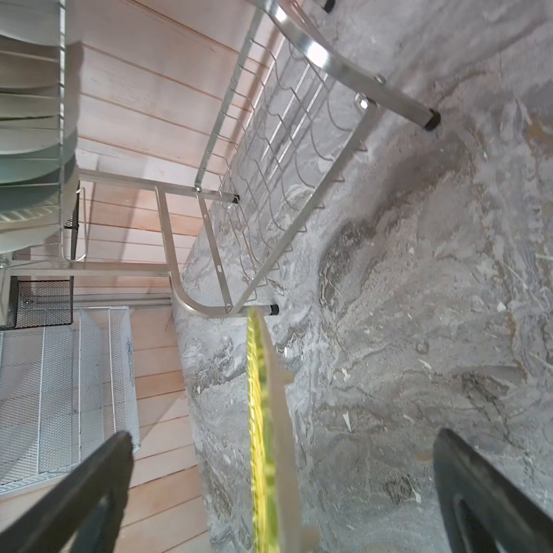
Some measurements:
In the tool frame, the up-or-down offset from the tool line to the plate at pixel (22, 166) is 0.051m up.
The along-axis distance from the fingertips to the plate at pixel (22, 166) works out to 0.179m.
In the photo, the plate at pixel (22, 166) is found to the left of the gripper.
